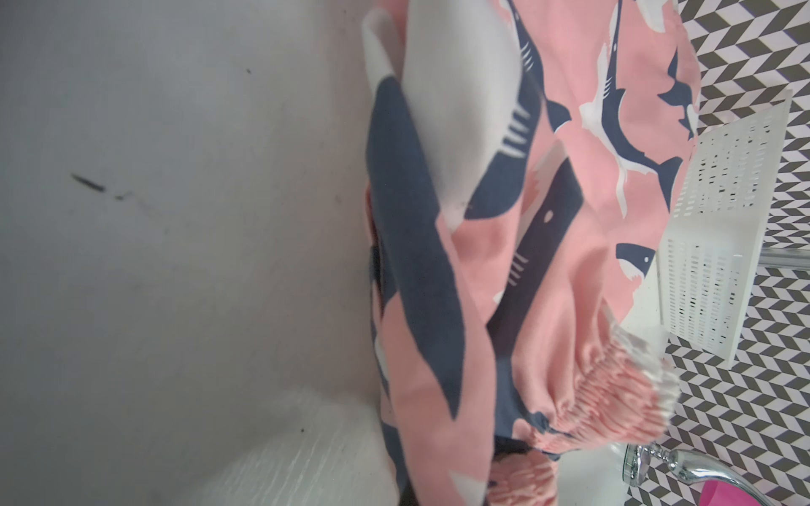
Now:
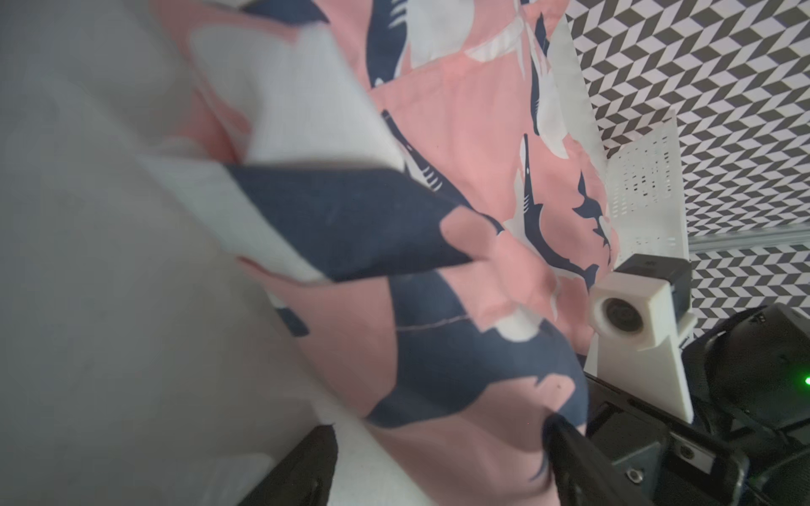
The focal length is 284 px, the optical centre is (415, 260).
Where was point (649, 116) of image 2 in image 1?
[755, 94]
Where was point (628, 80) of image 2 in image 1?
[739, 43]
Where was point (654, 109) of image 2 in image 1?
[764, 86]
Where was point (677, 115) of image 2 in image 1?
[793, 98]
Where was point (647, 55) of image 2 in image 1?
[776, 10]
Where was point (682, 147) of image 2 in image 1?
[789, 139]
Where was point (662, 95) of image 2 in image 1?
[781, 68]
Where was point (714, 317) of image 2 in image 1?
[765, 343]
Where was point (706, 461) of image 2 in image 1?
out of view
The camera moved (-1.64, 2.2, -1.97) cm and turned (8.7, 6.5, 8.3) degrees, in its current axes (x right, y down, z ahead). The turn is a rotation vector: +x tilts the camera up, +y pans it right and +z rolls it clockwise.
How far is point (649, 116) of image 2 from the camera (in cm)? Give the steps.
Match in image 1: (755, 94)
Lens distortion: small
Corrected for the turn = (755, 94) rotated by (-8.7, -6.5, -8.3) degrees = (646, 125)
Shift in y = 125 - 116 = 9 px, too small to triangulate
Estimated depth ≈ 49.5 cm
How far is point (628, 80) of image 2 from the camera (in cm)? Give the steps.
Match in image 1: (739, 43)
Lens distortion: small, but non-square pixels can throw off triangulation
Estimated depth ≈ 45.7 cm
